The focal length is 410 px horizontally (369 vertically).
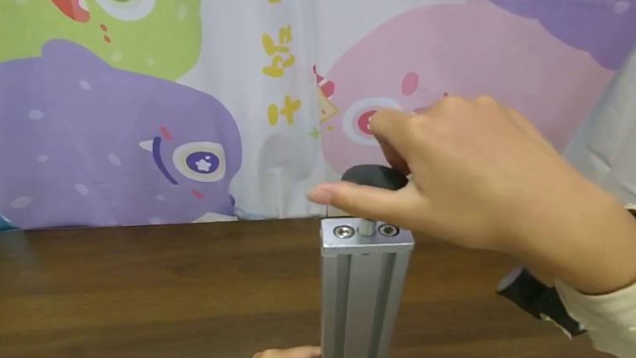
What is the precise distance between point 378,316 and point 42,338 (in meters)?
0.459

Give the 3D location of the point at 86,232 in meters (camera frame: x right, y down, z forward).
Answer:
(-0.385, 0.100, 0.712)

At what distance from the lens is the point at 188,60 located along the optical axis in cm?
51.1

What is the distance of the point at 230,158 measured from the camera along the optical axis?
0.638m

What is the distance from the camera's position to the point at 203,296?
0.584 meters

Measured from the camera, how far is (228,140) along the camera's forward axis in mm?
614

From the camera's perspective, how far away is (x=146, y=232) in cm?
71.0

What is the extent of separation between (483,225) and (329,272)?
4.82 inches

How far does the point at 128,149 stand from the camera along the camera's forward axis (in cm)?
60.3

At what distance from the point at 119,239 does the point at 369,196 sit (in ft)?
1.981

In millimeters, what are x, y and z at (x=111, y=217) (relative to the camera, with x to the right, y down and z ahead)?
(-344, 72, 712)

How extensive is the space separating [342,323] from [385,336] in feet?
0.144

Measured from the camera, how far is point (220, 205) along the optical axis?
697 millimetres

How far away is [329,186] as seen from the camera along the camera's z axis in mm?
217

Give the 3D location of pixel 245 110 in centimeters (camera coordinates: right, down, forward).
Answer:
(-9.9, -10.3, 57.9)

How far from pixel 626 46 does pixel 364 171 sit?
48.6cm

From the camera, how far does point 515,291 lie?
0.777ft
